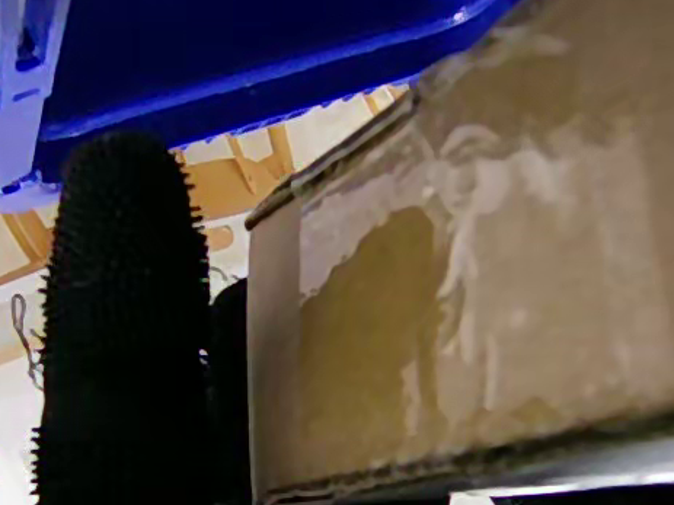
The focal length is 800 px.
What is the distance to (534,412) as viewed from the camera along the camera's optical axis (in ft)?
0.219

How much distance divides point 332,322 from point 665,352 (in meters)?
0.040

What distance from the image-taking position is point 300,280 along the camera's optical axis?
0.316ft

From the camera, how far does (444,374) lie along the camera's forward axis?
0.076m

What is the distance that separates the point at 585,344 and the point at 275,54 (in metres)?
0.227

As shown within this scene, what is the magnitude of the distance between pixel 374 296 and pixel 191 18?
20.1 cm

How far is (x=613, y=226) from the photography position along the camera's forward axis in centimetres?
6.4

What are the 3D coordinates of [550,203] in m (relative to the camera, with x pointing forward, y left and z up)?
(0.069, -0.018, 0.004)

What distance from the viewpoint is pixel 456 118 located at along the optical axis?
3.09 inches

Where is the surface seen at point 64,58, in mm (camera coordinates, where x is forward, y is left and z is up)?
(242, 82, 58)

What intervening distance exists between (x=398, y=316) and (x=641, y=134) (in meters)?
0.030

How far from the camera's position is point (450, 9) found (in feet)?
0.989

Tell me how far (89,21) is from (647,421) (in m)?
0.229

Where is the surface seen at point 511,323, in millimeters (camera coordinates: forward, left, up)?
(70, -15, -6)

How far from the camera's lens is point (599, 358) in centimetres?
6.3

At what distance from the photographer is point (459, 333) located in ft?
0.246

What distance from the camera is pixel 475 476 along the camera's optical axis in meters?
0.072

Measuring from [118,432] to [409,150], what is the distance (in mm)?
44
